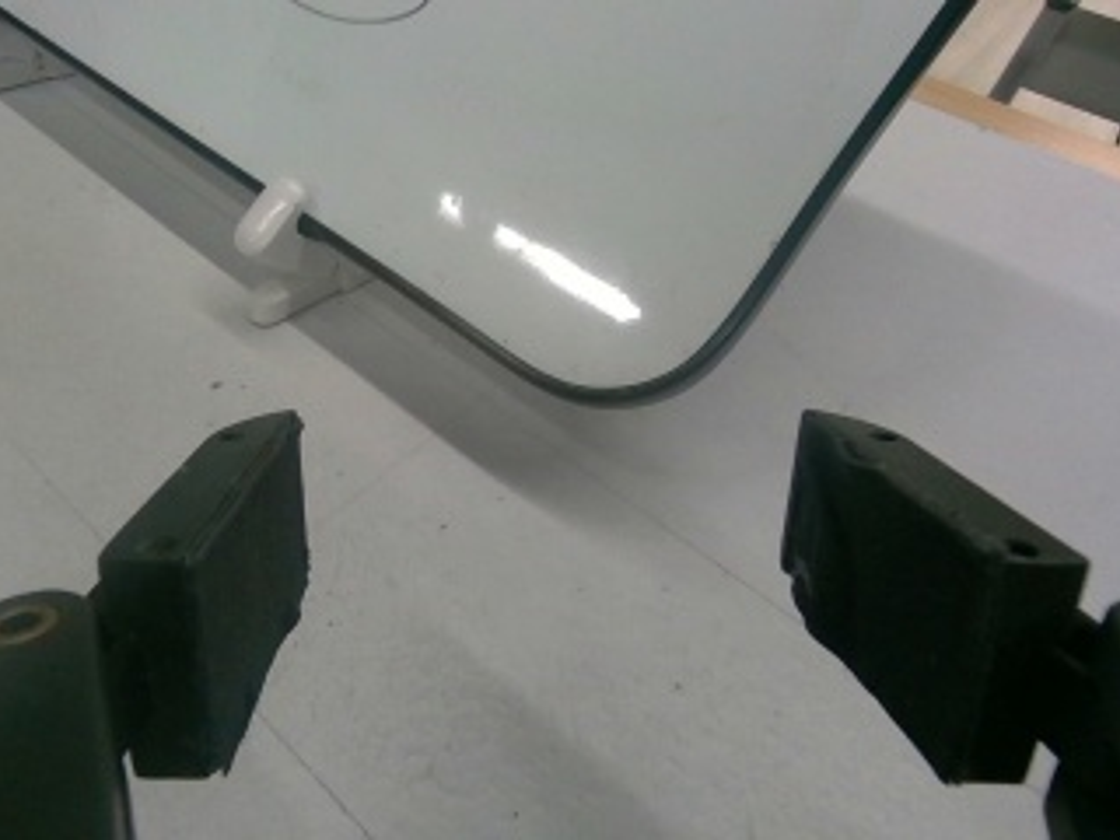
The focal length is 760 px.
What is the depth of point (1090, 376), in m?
0.238
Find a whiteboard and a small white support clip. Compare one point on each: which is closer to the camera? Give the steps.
Whiteboard: at (575, 155), depth ≈ 17.2 cm
Small white support clip: at (313, 271), depth ≈ 20.8 cm
Depths: 17.2 < 20.8
Closer: whiteboard
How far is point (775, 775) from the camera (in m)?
0.145
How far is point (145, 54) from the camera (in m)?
0.227
